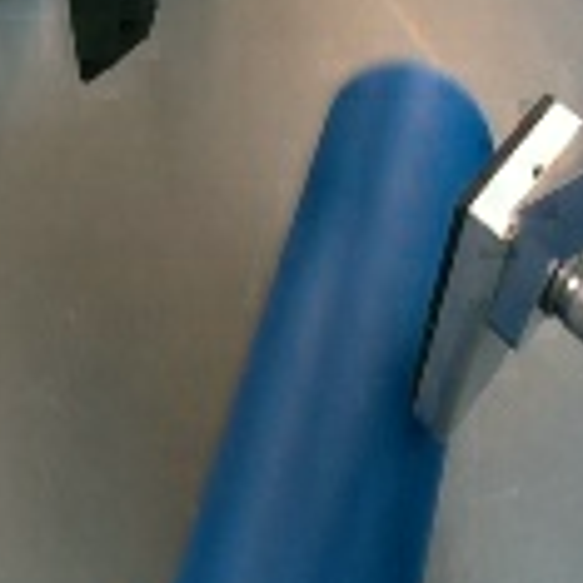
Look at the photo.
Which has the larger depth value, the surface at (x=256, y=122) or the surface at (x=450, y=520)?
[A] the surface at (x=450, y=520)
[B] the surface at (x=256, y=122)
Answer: B
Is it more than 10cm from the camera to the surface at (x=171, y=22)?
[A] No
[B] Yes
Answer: B
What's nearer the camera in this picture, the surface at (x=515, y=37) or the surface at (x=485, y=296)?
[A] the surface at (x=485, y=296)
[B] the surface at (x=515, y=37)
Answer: A
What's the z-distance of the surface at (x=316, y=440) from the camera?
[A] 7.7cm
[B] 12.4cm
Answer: B
